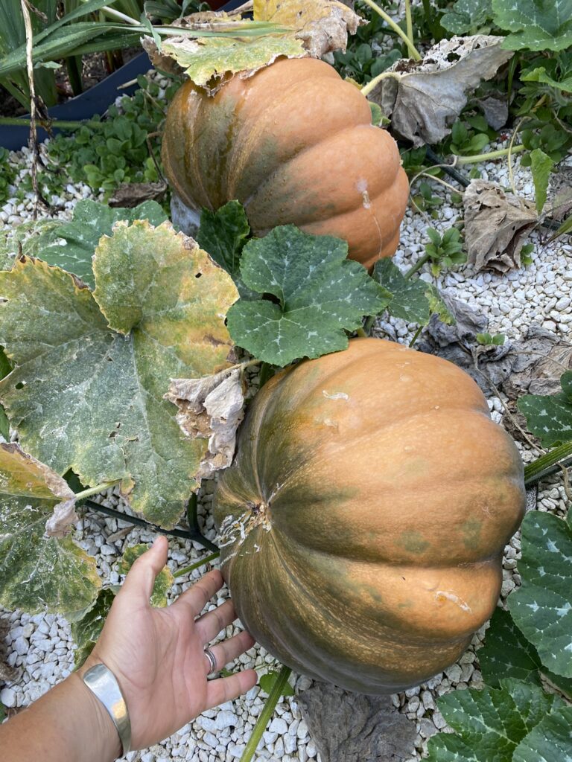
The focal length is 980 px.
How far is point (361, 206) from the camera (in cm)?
89.5
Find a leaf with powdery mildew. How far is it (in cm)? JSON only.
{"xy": [301, 296], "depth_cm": 84.5}
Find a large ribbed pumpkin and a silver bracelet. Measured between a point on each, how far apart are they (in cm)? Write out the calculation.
Large ribbed pumpkin: pixel (370, 515), depth ≈ 73.1 cm
Silver bracelet: pixel (110, 700), depth ≈ 76.2 cm
Difference in the image plane ≈ 24.8 cm
Depth difference = 76.2 - 73.1 = 3.1 cm
Straight-line distance = sqrt(difference in the image plane^2 + depth difference^2) = sqrt(24.8^2 + 3.1^2) = 25.0 cm
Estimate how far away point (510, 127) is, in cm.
112.6
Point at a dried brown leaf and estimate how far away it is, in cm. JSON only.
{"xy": [437, 86], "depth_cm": 105.3}
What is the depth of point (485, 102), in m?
1.108
